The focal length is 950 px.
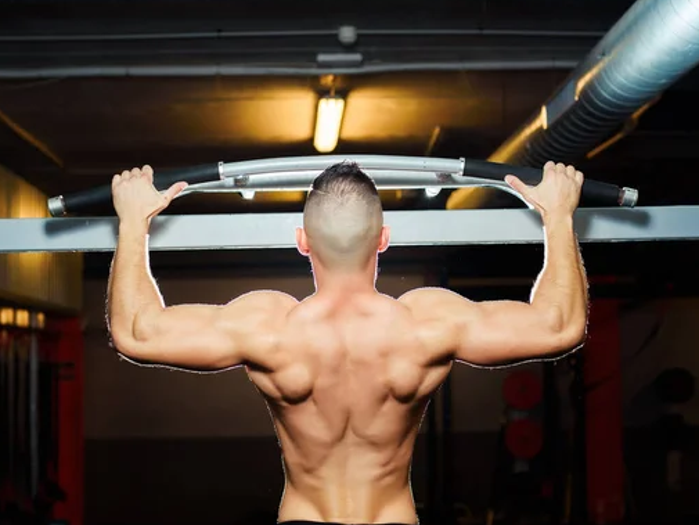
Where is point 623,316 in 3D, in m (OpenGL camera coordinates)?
(3.23, -0.64, -11.22)

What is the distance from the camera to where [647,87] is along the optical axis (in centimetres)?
260

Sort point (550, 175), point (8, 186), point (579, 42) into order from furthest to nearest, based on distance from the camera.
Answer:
1. point (8, 186)
2. point (579, 42)
3. point (550, 175)

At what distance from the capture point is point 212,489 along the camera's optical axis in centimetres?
997

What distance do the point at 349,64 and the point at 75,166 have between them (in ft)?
11.2

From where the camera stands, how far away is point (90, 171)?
23.2 feet

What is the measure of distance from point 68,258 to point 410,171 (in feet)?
22.5

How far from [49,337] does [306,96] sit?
4011 millimetres

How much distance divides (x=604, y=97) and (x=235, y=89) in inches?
99.5

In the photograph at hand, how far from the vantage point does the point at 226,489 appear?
1001 cm

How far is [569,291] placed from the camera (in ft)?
5.30

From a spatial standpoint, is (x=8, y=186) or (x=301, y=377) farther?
(x=8, y=186)

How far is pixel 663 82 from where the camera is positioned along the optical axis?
2.53 m

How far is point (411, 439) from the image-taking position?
178 centimetres

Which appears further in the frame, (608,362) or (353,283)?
(608,362)

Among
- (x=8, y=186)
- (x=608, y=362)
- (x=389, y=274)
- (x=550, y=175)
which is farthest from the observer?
(x=389, y=274)

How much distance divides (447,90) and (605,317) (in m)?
3.59

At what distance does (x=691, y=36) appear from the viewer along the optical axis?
212 cm

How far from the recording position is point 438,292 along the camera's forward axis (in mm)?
1739

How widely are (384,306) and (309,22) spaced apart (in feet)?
7.86

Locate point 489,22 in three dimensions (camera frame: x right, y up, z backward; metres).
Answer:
(0.58, 0.99, -3.91)

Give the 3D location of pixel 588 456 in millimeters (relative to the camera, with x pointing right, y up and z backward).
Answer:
(1988, -1609, -7892)

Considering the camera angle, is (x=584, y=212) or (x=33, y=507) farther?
(x=33, y=507)
